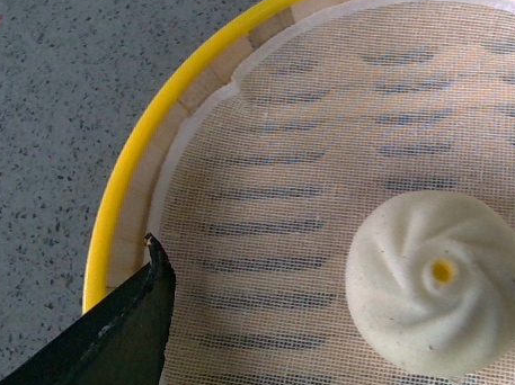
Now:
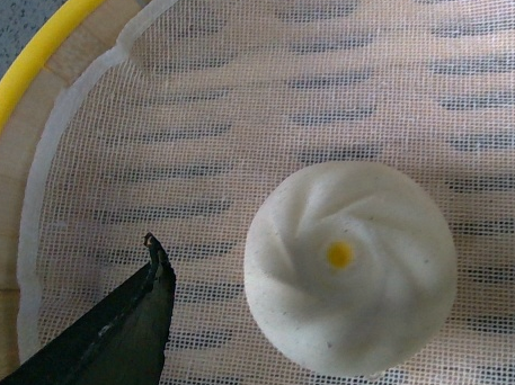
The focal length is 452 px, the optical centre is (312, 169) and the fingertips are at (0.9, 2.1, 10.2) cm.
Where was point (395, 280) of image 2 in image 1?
[488, 295]
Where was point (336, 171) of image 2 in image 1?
[431, 200]
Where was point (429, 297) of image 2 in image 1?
out of view
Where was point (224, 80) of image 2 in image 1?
[318, 113]
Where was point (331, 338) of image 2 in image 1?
[432, 342]
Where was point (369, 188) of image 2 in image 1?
[462, 216]
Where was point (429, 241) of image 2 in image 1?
out of view
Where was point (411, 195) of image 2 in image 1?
[496, 223]
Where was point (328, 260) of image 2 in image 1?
[432, 276]
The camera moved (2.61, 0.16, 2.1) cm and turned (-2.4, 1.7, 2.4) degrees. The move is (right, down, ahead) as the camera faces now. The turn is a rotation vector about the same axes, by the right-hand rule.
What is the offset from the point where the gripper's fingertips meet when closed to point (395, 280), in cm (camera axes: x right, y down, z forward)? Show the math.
In image 1: (488, 295)
Lens distortion: small
Corrected for the turn = (488, 295) rotated by (2.4, -1.7, -2.4) degrees = (476, 267)
Disparity in x = 476 - 395 = 81 px
Pixels from centre = 476 - 312 = 164 px
Depth = (focal length * move right - pixels from centre * move ahead) / disparity = (452 * 2.61 - 164 * 2.1) / 81 = (1179.72 - 344.4) / 81 = 835.32 / 81 = 10.3 cm
Right of the camera = (x - centre x) * depth / focal length = (395 - 312) * 10.3 / 452 = 1.9 cm
Down from the camera = (y - centre y) * depth / focal length = (280 - 169) * 10.3 / 452 = 2.5 cm
Offset = (right, down, depth) - fingertips = (1.9, 2.5, 10.3) - (0.9, 2.1, 10.2) = (1.0, 0.4, 0.1) cm
Between the fingers? yes
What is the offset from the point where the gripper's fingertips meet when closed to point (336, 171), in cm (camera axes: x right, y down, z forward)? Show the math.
In image 1: (431, 200)
Lens distortion: small
Corrected for the turn = (431, 200) rotated by (2.4, -1.7, -2.4) degrees = (417, 176)
Disparity in x = 417 - 336 = 81 px
Pixels from centre = 417 - 312 = 105 px
Depth = (focal length * move right - pixels from centre * move ahead) / disparity = (452 * 2.61 - 105 * 2.1) / 81 = (1179.72 - 220.5) / 81 = 959.22 / 81 = 11.8 cm
Right of the camera = (x - centre x) * depth / focal length = (336 - 312) * 11.8 / 452 = 0.6 cm
Down from the camera = (y - centre y) * depth / focal length = (171 - 169) * 11.8 / 452 = 0.1 cm
Offset = (right, down, depth) - fingertips = (0.6, 0.1, 11.8) - (0.9, 2.1, 10.2) = (-0.3, -2.0, 1.6) cm
Between the fingers? no
